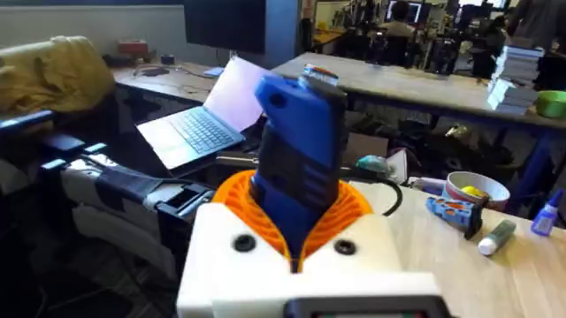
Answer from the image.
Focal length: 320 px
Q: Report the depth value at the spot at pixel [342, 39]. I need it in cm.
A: 404.8
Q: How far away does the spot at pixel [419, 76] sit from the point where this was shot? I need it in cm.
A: 244.3
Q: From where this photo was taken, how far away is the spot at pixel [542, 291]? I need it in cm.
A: 58.4
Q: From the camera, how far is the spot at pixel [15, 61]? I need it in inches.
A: 49.6
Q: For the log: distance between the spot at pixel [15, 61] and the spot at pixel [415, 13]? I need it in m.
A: 4.184
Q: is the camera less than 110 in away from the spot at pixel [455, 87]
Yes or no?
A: yes
